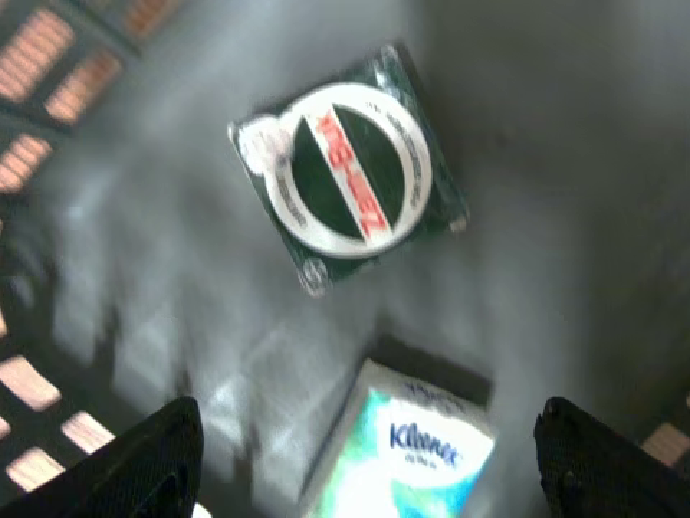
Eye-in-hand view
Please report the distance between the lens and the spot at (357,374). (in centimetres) 17.7 cm
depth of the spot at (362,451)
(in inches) 6.1 in
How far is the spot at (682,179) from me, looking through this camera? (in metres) 0.171 m
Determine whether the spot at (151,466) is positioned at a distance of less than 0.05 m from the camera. No
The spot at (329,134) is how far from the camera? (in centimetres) 15.4 cm
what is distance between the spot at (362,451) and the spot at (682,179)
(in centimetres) 15.5 cm
